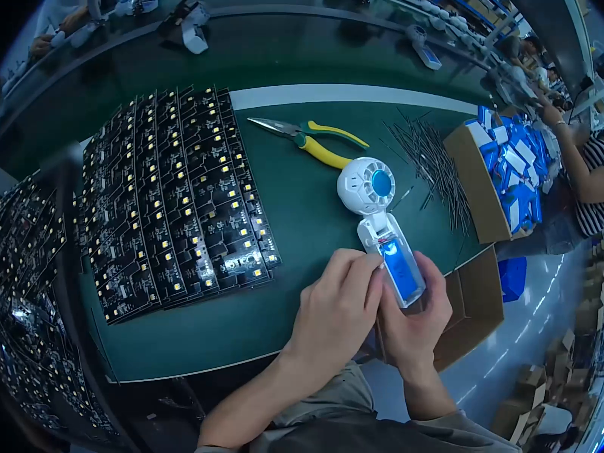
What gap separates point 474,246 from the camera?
315 millimetres

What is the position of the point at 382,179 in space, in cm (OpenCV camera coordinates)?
(8.2, -4.9, 22.6)

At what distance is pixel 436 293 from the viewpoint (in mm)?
203

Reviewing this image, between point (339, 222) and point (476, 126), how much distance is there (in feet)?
0.94

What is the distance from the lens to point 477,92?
0.29 metres

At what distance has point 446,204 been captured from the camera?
315 millimetres

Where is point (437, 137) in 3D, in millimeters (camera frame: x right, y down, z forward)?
(238, -161, 343)

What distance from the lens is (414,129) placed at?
1.094ft

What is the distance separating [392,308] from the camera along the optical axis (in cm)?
22.4

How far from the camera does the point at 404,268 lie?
0.25 meters

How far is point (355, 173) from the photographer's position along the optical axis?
223 mm

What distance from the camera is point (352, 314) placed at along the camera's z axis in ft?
0.54

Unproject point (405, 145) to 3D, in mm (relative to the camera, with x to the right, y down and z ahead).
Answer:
(158, -126, 319)
